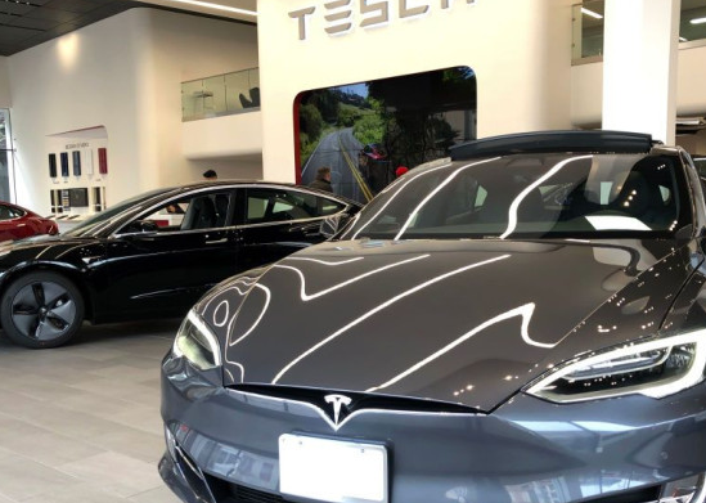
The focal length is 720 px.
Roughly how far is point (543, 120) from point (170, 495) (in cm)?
864

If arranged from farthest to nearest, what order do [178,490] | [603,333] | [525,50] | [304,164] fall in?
1. [304,164]
2. [525,50]
3. [178,490]
4. [603,333]

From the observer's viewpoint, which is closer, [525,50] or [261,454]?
[261,454]

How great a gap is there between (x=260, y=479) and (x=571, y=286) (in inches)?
33.9

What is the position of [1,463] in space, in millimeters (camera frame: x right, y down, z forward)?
(-1387, 839, 2817)

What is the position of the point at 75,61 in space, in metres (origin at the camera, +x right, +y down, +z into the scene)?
(-7.47, -5.11, 19.63)

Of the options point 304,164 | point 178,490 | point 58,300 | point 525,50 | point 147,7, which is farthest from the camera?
point 147,7

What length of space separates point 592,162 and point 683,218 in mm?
390

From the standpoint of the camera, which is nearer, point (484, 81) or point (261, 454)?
point (261, 454)

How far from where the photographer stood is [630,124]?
6128 mm

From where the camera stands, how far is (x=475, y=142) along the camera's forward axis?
2.88 metres

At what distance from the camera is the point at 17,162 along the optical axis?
22827 mm

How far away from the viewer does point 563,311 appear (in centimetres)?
161

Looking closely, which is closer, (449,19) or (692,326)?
(692,326)

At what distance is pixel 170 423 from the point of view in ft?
6.01

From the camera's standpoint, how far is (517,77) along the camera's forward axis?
995 centimetres

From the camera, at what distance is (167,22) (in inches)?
690

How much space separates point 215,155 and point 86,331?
11.1m

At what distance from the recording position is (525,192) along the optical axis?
243 centimetres

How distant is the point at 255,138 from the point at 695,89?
8.60 metres

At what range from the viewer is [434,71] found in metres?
11.0

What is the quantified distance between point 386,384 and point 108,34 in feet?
61.8

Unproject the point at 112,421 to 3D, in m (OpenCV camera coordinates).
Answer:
(-1.13, 0.80, 3.37)
